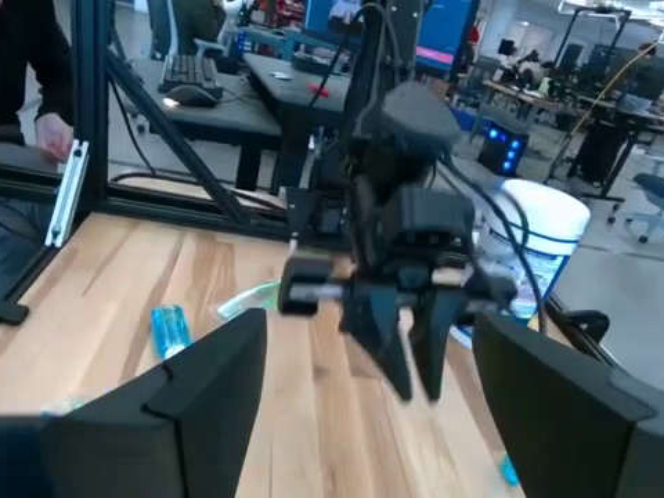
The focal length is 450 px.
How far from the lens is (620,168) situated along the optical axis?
4704 millimetres

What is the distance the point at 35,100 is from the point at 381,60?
3.955ft

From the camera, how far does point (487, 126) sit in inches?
201.00

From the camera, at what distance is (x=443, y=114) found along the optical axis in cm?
36.0

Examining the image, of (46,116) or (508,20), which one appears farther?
(508,20)

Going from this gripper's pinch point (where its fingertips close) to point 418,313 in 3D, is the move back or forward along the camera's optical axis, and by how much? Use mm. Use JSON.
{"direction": "forward", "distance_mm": 240}

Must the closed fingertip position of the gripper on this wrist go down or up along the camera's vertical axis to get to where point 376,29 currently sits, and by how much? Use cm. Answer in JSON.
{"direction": "up", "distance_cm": 28.4}

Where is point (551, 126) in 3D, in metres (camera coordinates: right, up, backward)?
(2.483, 1.387, -5.104)

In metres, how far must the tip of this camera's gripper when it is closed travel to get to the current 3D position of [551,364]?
0.04

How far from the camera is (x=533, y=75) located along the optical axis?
4989mm

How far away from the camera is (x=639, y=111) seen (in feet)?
14.55

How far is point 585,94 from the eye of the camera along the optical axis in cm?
475.9

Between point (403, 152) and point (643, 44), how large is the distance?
570.1cm

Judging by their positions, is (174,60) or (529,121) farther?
(529,121)

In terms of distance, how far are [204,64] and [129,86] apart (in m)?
0.88

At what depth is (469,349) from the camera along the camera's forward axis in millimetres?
599

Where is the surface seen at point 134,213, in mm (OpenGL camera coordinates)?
(-302, 54, -685)

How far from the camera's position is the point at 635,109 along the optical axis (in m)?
4.45

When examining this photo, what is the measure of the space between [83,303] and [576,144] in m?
5.39

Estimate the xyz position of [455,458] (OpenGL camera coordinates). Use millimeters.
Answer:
(120, -204, -437)

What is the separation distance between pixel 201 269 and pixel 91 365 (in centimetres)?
21.1

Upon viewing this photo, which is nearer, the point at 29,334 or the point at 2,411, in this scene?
the point at 2,411

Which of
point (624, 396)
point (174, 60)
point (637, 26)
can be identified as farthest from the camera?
point (637, 26)

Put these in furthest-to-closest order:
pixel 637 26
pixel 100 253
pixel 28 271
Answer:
pixel 637 26 > pixel 100 253 > pixel 28 271

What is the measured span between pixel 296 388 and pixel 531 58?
5.51 metres

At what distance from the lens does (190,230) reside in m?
0.70

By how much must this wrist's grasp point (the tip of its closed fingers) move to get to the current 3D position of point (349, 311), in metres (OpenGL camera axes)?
(0.003, -0.027, -0.222)
